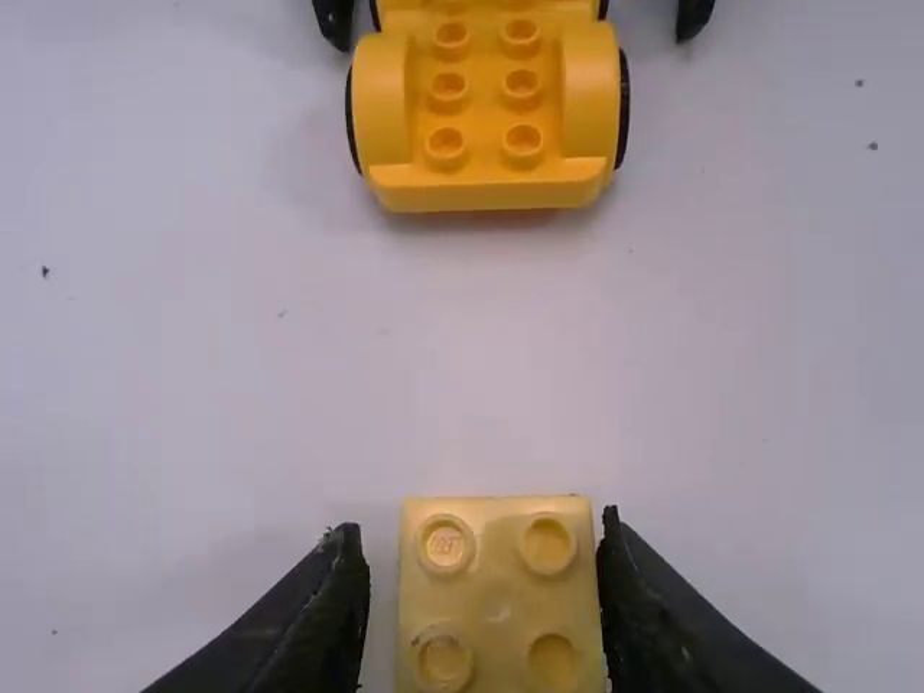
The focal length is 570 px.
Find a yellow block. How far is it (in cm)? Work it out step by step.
Pixel: (498, 607)
Endpoints: (400, 594), (596, 594)
Size in the image = 596 - 400 = 196 px
Real size ≈ 3.1 cm
Distance = focal length × real size / size in the image = 570 × 3.1 / 196 = 9.0 cm
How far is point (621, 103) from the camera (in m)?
0.116
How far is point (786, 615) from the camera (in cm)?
10.2
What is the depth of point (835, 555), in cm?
10.5
